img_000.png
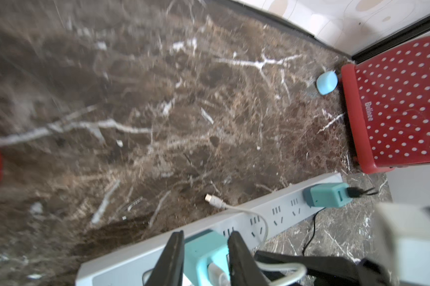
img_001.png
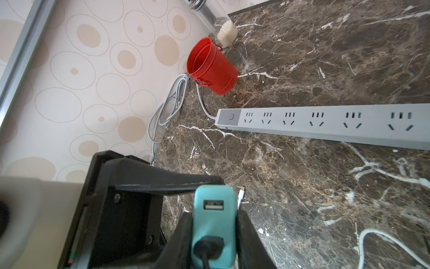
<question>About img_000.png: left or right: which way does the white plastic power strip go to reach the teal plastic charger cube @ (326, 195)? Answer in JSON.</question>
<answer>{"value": "right"}</answer>
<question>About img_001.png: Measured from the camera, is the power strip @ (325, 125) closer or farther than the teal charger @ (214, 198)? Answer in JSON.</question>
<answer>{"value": "farther"}</answer>
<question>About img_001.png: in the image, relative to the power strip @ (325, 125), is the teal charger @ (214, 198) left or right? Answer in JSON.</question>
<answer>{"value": "left"}</answer>
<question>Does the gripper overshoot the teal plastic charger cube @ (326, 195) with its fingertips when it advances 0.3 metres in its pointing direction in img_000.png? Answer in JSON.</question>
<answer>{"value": true}</answer>
